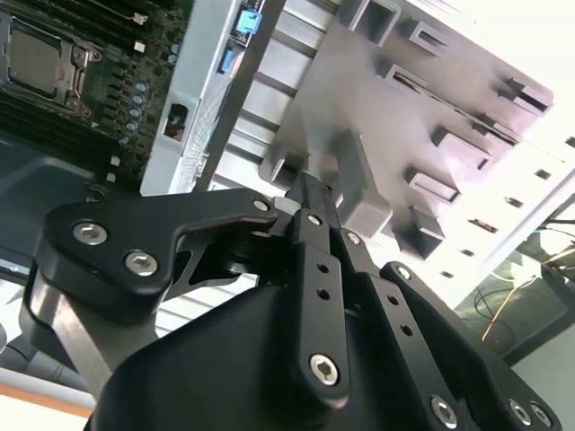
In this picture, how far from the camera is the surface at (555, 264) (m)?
1.414 meters
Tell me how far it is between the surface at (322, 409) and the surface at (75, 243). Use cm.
5.7 centimeters
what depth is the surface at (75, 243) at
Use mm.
71 millimeters
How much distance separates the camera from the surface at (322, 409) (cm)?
6.0 centimeters
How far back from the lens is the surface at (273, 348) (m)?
0.074 meters
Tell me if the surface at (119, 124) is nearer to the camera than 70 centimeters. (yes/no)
Yes
